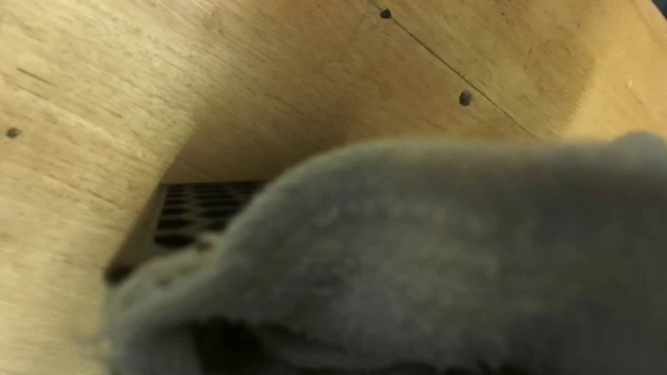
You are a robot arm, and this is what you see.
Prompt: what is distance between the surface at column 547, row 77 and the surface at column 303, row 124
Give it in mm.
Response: 172 mm

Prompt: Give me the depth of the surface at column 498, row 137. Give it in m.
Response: 0.24 m

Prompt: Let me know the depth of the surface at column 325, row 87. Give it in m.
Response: 0.20 m

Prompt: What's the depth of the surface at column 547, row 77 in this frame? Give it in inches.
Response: 10 in

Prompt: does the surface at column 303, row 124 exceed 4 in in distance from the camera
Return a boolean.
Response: True

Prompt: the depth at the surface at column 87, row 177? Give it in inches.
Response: 6 in

